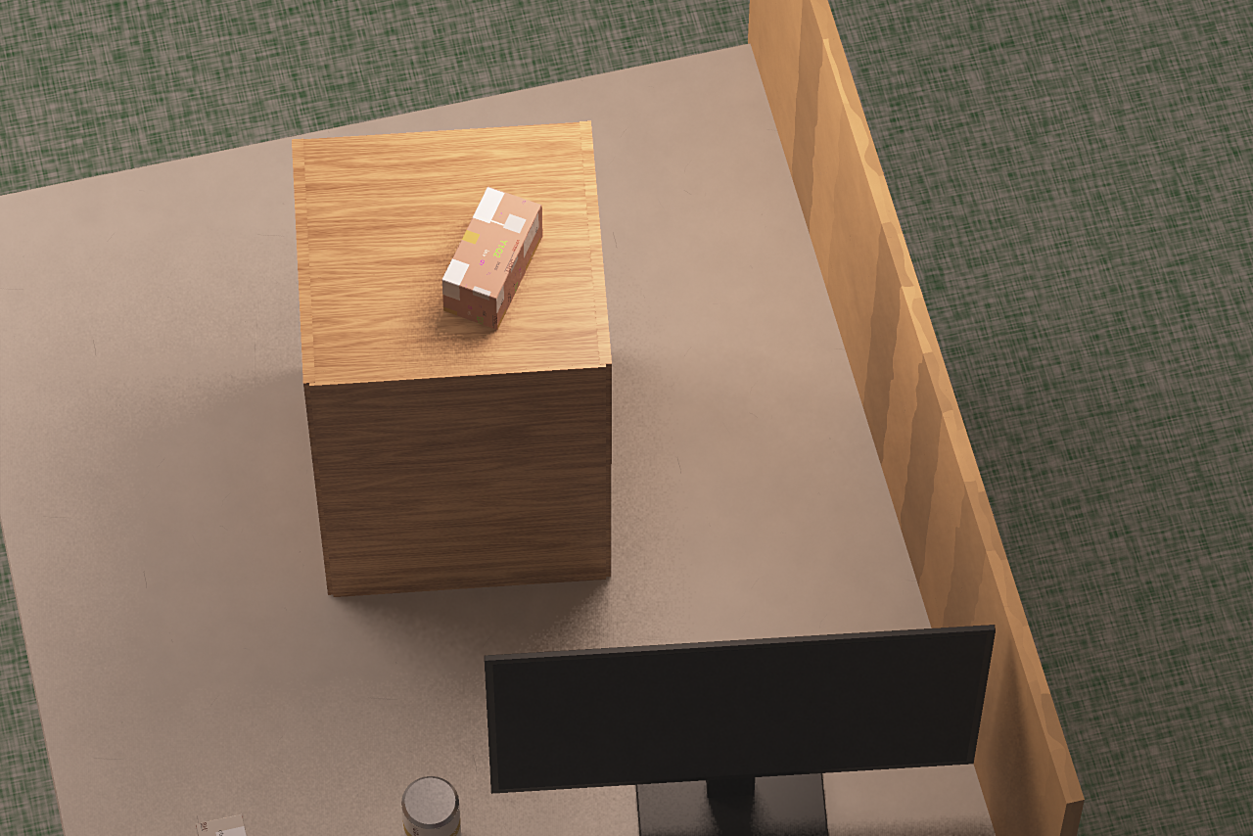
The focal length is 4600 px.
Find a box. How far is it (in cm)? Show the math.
Pixel: (492, 257)
Edge pixels: (463, 318), (521, 198)
Size in pixels = sqrt((521 - 463)^2 + (318 - 198)^2) = 133 px
Actual size: about 14.8 cm
Depth = focal length * actual size / size in pixels = 4600 * 14.8 / 133 = 511.9 cm
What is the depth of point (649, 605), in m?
5.52
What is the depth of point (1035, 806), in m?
5.09
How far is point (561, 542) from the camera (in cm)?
544.1
